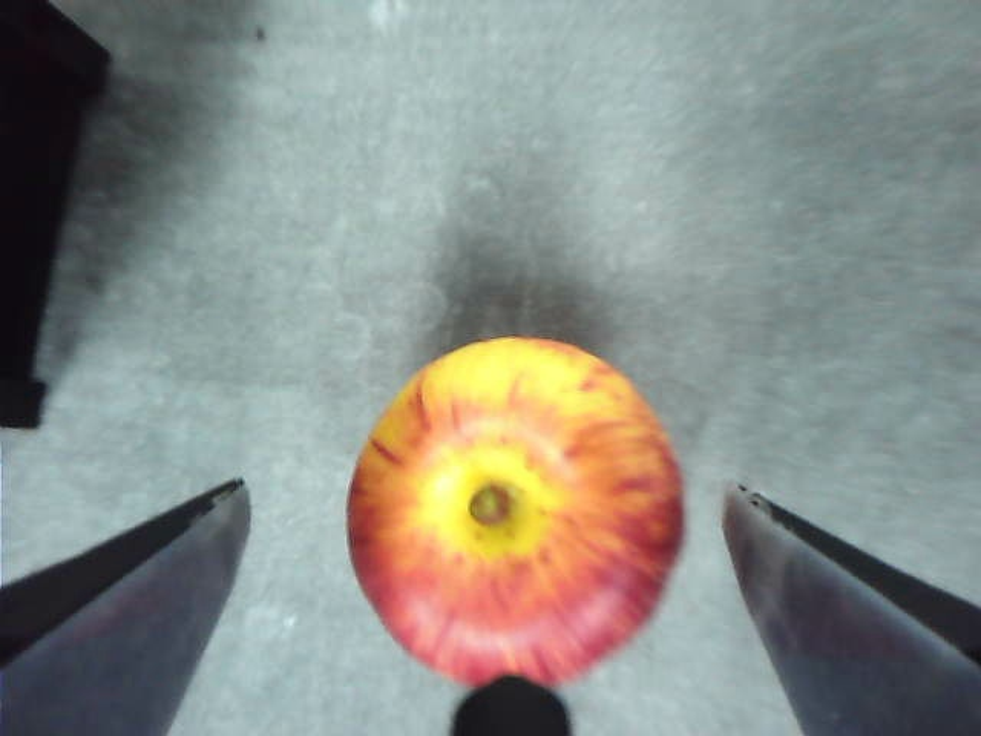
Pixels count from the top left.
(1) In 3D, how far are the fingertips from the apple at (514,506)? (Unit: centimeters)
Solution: 0.3 centimeters
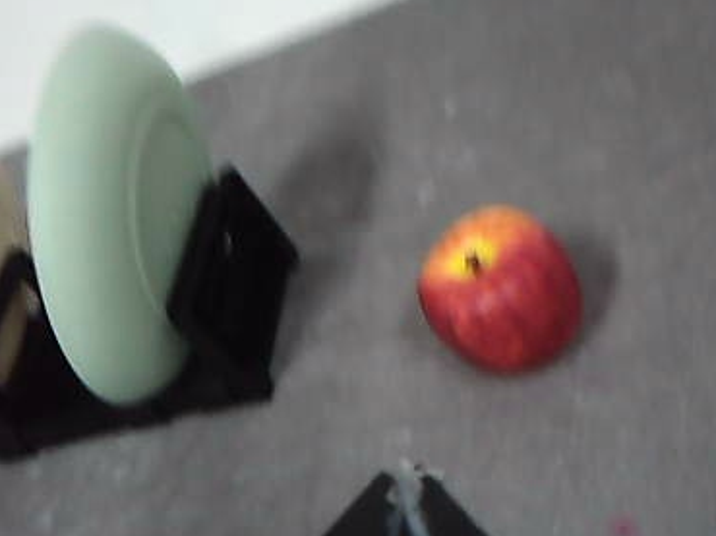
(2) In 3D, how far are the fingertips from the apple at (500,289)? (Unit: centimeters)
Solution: 24.8 centimeters
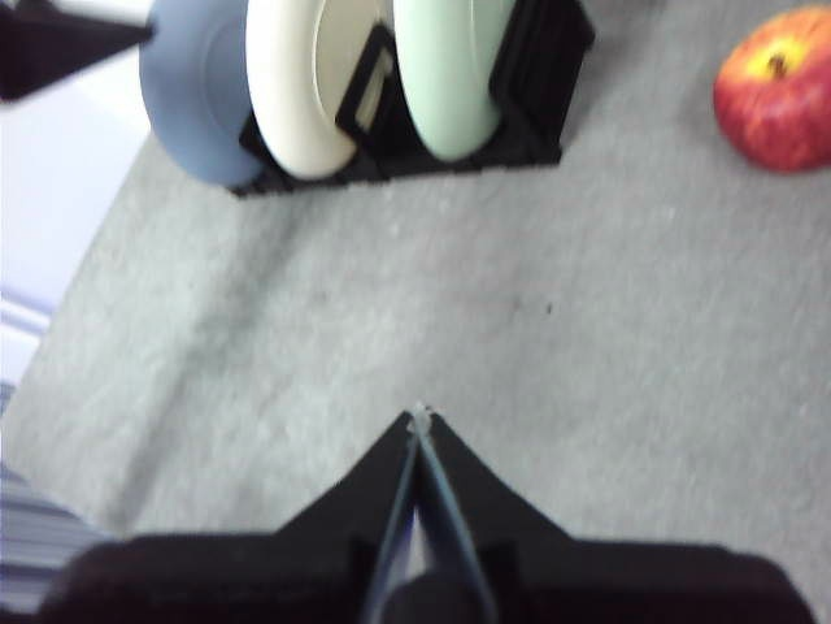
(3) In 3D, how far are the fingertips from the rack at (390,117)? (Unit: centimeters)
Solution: 44.4 centimeters
